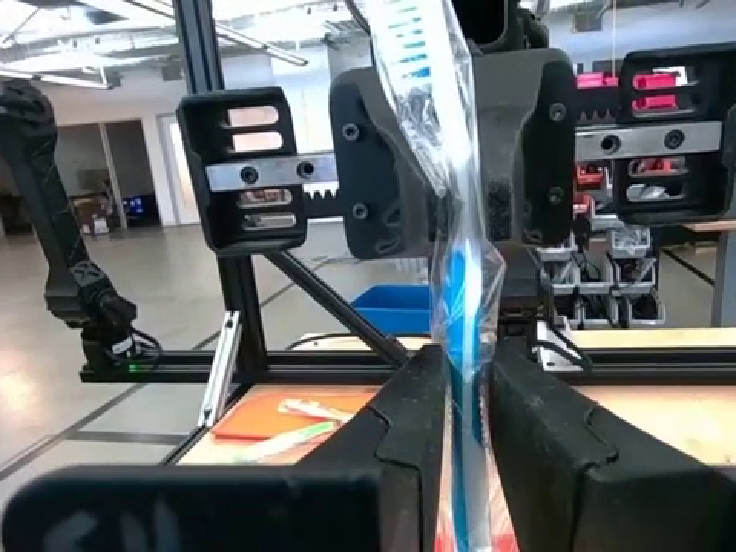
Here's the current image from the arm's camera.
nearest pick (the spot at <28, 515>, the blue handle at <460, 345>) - the spot at <28, 515>
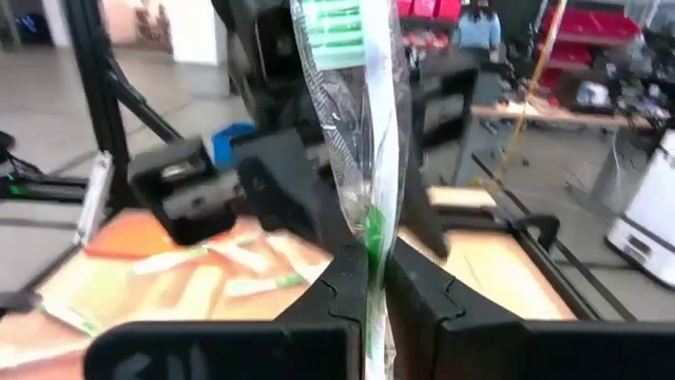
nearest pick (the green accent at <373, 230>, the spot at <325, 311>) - the spot at <325, 311>
